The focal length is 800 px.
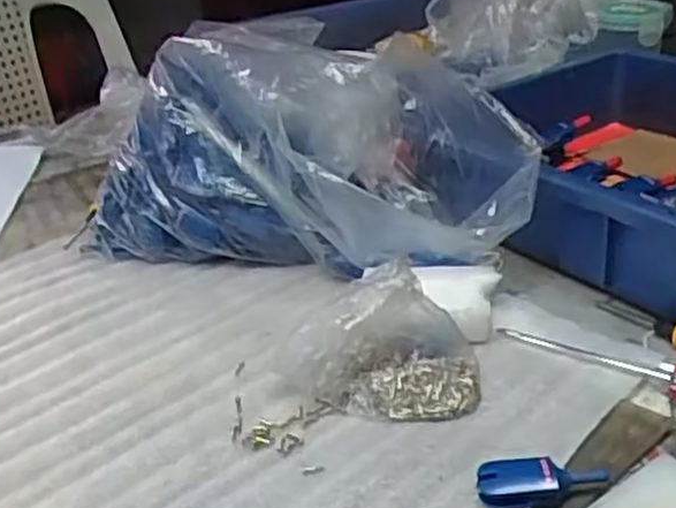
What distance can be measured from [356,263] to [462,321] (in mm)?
100

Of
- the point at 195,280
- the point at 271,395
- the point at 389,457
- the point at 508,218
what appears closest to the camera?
the point at 389,457

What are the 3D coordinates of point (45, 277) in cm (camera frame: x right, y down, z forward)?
(-20.8, 1.6, 57.2)

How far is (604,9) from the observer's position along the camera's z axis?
2.545 ft

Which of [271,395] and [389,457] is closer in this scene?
[389,457]

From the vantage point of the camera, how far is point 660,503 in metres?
0.344

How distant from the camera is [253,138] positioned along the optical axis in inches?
20.96

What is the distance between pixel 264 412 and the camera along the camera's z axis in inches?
16.62

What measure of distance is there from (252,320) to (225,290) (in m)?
0.044

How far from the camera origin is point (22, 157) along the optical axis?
0.768m

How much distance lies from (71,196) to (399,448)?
43.7cm

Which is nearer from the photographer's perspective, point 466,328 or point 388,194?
point 466,328

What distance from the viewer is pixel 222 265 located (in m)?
0.570

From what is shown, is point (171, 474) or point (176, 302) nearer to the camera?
point (171, 474)

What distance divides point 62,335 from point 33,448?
0.108 meters

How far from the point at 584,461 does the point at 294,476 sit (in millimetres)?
139

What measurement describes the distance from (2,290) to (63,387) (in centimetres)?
13.6

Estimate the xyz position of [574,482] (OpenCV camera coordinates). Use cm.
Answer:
(10.7, 10.3, 35.8)

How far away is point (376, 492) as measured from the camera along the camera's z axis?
1.207 feet

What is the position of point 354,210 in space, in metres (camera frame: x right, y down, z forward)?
(0.010, -0.027, 0.497)

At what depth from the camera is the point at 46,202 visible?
699 millimetres

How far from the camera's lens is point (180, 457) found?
39.6 cm

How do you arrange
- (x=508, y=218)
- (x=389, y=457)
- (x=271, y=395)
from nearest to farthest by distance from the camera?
(x=389, y=457) < (x=271, y=395) < (x=508, y=218)
